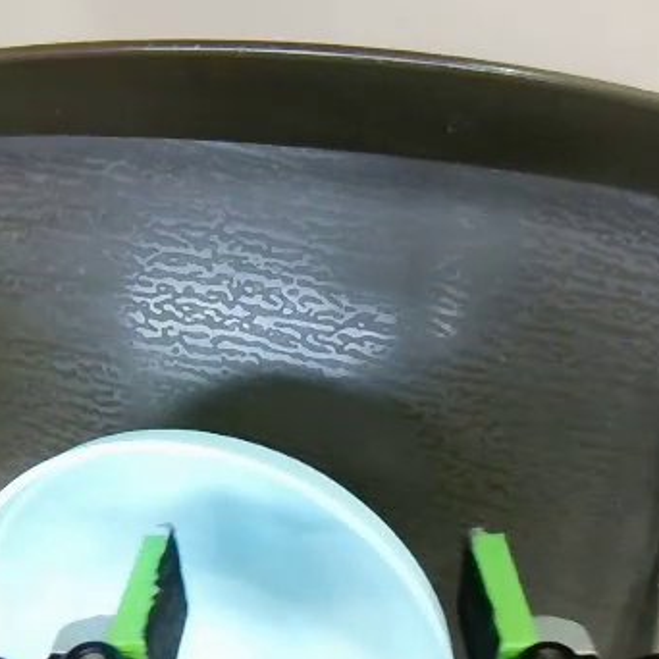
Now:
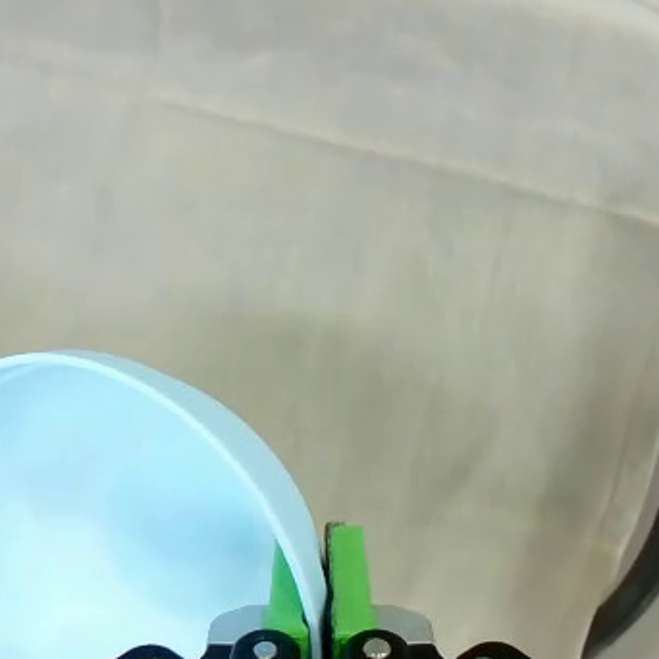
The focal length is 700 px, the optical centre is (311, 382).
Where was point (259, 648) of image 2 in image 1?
on the gripper
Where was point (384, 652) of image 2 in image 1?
on the gripper
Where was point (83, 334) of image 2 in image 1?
hidden
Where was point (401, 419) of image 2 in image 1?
hidden
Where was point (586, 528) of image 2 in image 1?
out of view
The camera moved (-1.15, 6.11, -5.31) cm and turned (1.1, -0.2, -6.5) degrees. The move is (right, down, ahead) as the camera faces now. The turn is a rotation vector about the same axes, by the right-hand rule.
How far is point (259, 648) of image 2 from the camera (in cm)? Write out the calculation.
In image 1: it moves with the camera, so can't triangulate
Estimated depth ~ 10.6 cm
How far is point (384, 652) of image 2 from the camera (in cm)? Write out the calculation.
In image 1: it moves with the camera, so can't triangulate
Estimated depth ~ 10.7 cm
